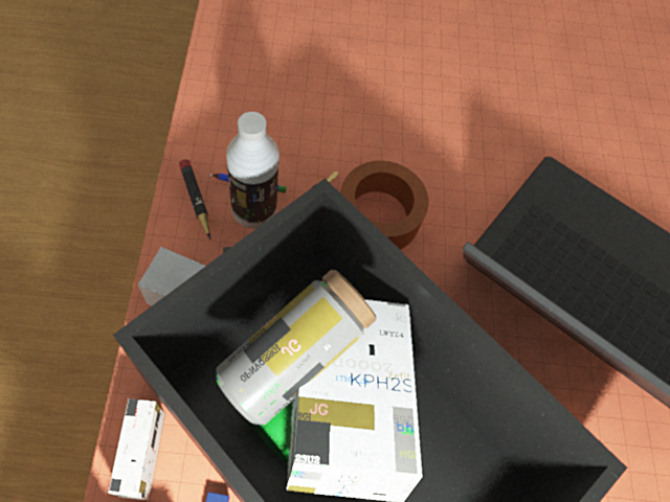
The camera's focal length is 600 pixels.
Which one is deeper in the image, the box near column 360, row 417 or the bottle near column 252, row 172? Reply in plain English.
Given the bottle near column 252, row 172 and the box near column 360, row 417, the farther one from the lens is the bottle.
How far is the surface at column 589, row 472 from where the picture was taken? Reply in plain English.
In camera coordinates, the surface at column 589, row 472 has a depth of 55.4 centimetres.
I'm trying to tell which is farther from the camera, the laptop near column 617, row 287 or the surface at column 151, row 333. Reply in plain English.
Of the laptop near column 617, row 287 and the surface at column 151, row 333, the camera is farther from the laptop near column 617, row 287.
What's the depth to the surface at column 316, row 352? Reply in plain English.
Relative to the camera, the surface at column 316, row 352 sits at a depth of 52.2 centimetres.
